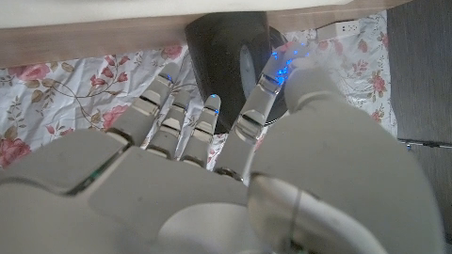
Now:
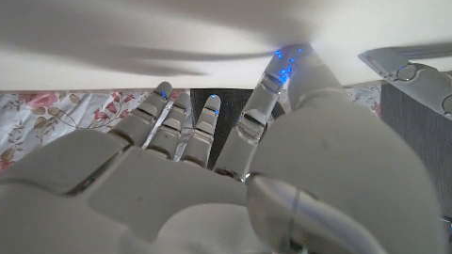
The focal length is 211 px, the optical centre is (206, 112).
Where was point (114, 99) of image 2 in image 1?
[108, 63]
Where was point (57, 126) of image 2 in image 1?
[55, 98]
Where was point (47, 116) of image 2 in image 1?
[43, 88]
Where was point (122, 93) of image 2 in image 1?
[116, 55]
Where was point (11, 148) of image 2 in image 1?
[13, 125]
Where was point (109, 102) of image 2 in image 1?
[104, 66]
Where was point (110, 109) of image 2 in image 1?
[107, 74]
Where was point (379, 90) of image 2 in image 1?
[384, 19]
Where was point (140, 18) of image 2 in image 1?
out of view
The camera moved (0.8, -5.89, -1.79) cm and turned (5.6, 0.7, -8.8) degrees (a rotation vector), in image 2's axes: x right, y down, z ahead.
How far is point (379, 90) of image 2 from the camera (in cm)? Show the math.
In image 1: (384, 19)
Lens distortion: small, but non-square pixels can throw off triangulation
Depth ~ 86.3 cm
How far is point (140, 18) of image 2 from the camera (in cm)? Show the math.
In image 1: out of view, so can't triangulate
Depth ~ 9.3 cm
